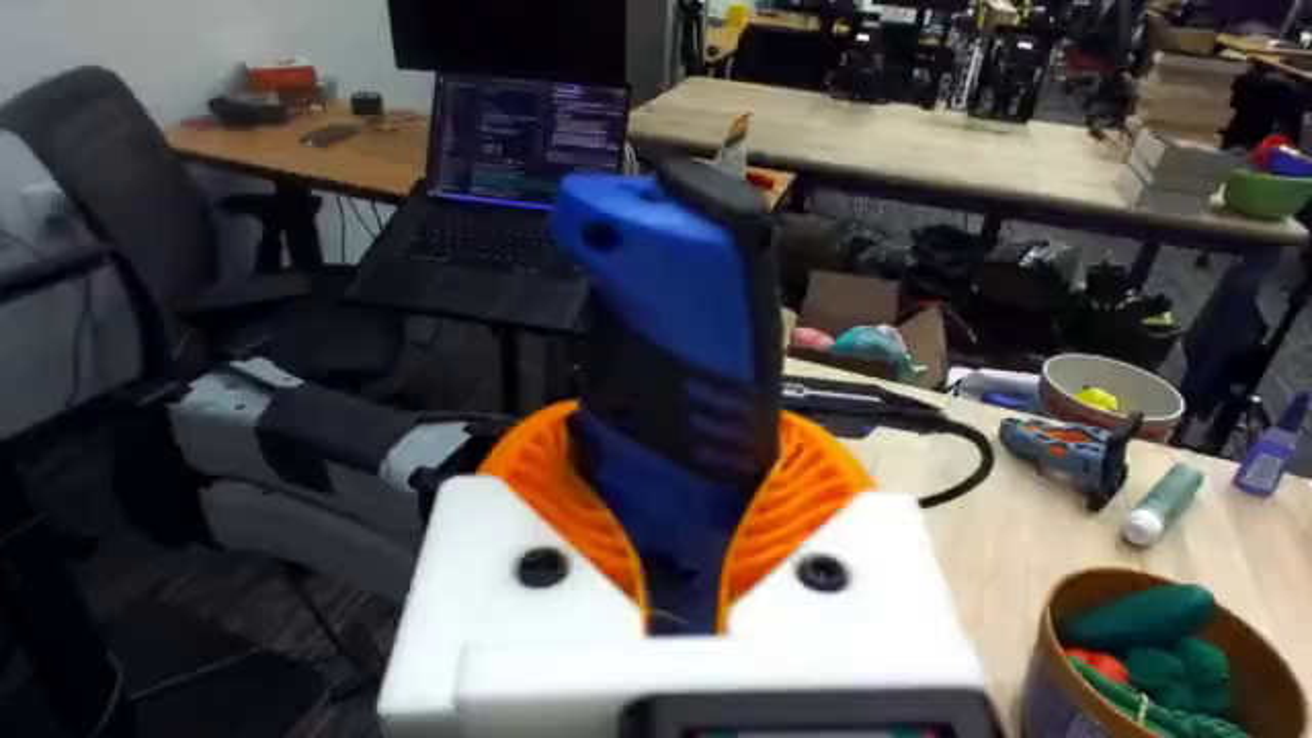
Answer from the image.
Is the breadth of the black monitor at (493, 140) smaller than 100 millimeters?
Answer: No.
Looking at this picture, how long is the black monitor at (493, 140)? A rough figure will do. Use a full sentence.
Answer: The physical length of the black monitor at (493, 140) comes to roughly 295 millimeters.
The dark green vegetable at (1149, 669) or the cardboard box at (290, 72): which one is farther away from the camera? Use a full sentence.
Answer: In this photo, of the dark green vegetable at (1149, 669) and the cardboard box at (290, 72), the more distant one is the cardboard box.
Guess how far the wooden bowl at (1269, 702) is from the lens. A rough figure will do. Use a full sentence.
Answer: The camera is separated from the wooden bowl at (1269, 702) by 445 millimeters.
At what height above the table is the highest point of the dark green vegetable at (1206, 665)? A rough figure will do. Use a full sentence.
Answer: Measured up from the table, the highest point of the dark green vegetable at (1206, 665) is at 79 millimeters.
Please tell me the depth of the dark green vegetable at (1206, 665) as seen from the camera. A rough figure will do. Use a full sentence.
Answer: The range from the camera to the dark green vegetable at (1206, 665) is 466 millimeters.
